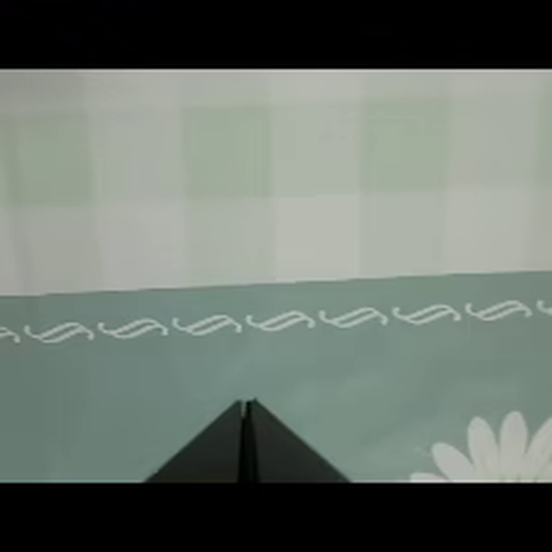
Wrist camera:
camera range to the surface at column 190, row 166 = 270 millimetres
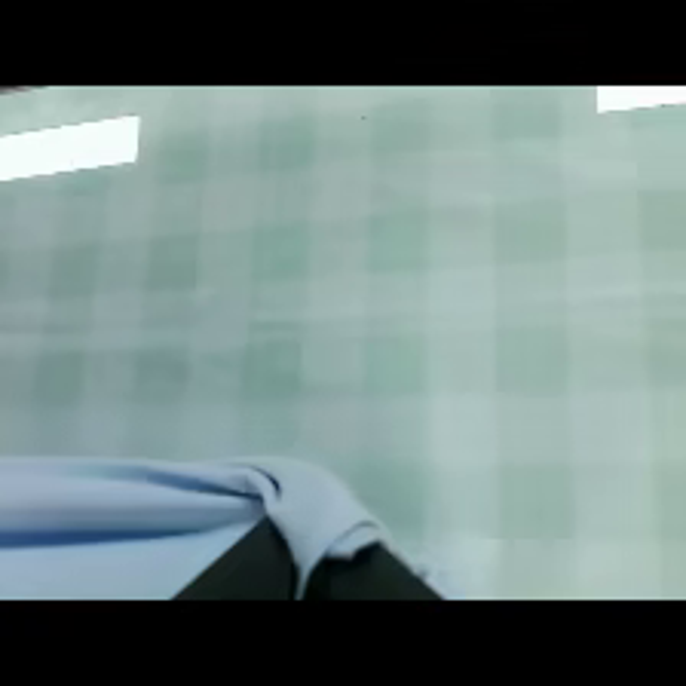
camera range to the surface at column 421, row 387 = 430 millimetres
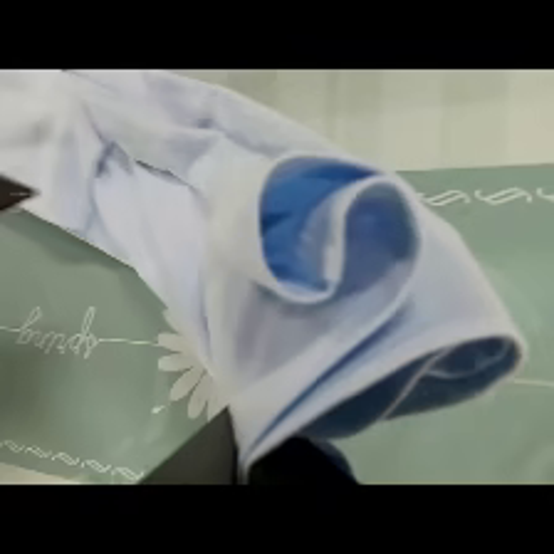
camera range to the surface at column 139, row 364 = 488 millimetres
